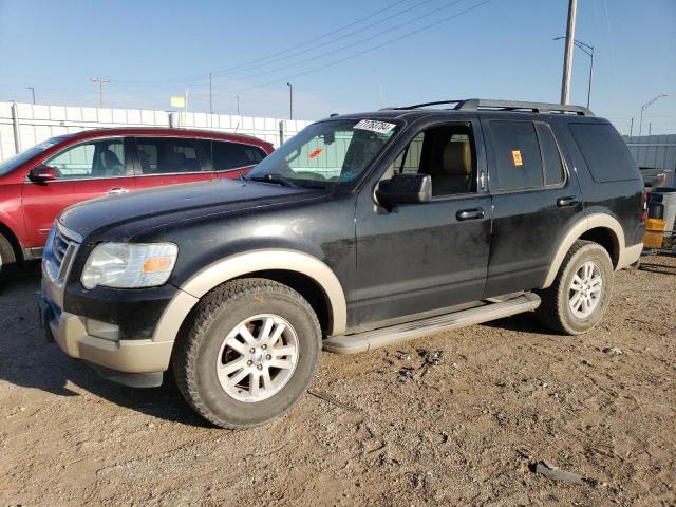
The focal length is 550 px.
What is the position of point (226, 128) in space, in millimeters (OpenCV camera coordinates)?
(-3266, -3669, 16234)

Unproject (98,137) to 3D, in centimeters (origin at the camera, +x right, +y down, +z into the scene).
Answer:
(-286, -138, 661)

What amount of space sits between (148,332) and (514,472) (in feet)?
6.61

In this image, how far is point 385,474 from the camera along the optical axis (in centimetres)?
278

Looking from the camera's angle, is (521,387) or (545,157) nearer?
(521,387)

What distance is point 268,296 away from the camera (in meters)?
3.13

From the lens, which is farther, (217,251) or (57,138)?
(57,138)

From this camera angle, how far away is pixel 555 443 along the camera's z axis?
3086 millimetres

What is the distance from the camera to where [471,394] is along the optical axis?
3695mm

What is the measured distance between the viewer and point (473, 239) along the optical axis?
3.96m

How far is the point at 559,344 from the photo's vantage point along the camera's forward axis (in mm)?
4688

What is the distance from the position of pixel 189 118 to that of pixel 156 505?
14.4 m

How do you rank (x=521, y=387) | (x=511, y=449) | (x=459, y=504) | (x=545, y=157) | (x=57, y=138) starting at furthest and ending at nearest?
1. (x=57, y=138)
2. (x=545, y=157)
3. (x=521, y=387)
4. (x=511, y=449)
5. (x=459, y=504)

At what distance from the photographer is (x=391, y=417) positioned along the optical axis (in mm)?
3354

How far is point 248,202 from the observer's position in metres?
3.29

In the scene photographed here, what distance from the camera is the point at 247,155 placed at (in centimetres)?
759

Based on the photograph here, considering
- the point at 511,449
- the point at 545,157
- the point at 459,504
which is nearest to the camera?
the point at 459,504

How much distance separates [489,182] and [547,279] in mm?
1046

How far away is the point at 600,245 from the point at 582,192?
600 mm

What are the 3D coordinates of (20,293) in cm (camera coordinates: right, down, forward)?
(-346, 43, 604)

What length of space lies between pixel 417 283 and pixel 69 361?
2662 mm

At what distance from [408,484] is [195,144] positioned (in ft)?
18.6

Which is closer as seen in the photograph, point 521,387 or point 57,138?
point 521,387
